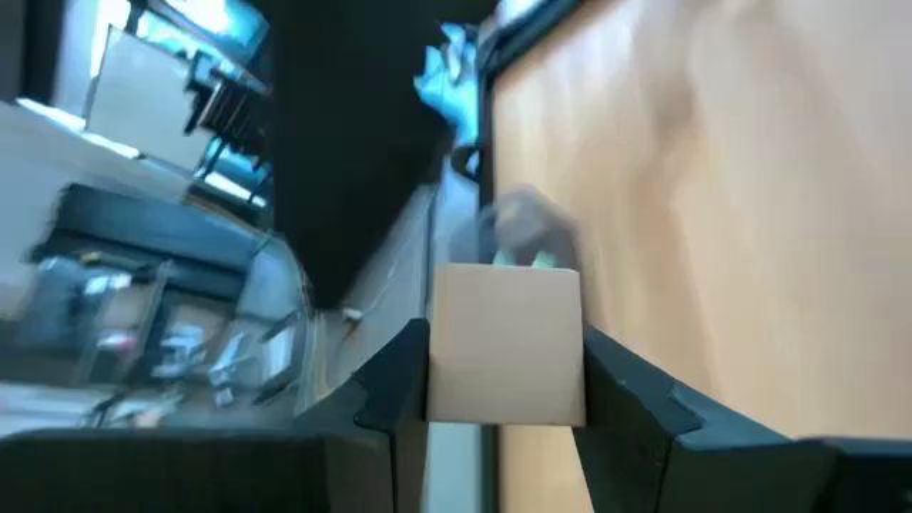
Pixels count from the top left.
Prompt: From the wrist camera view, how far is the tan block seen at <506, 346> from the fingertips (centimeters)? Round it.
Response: Around 2 centimeters

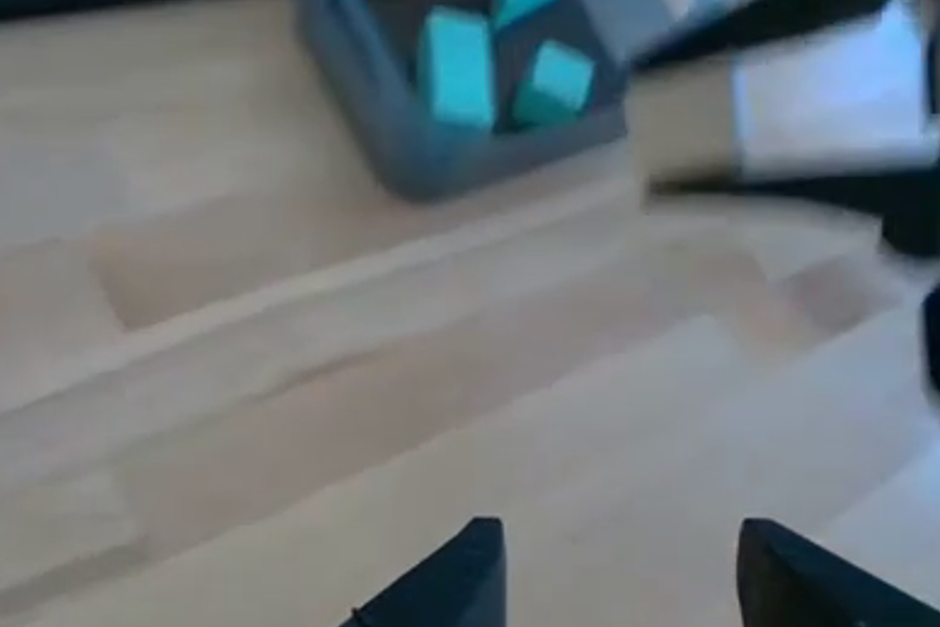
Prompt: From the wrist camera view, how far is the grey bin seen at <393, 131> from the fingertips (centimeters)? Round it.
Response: Around 30 centimeters

